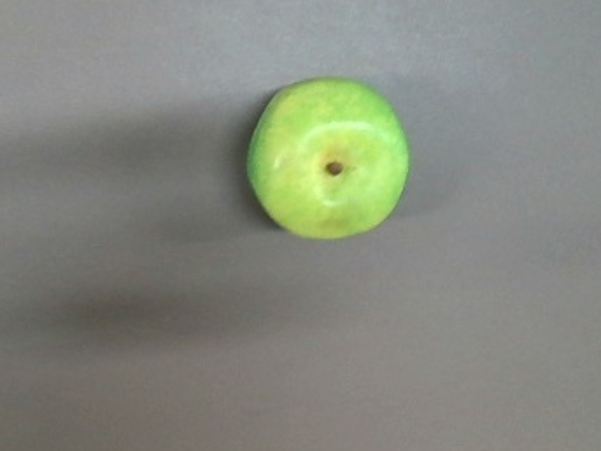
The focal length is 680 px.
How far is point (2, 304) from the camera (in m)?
0.400
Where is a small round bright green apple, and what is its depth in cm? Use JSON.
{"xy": [328, 148], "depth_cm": 31.9}
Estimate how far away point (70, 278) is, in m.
0.397
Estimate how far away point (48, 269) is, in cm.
39.6
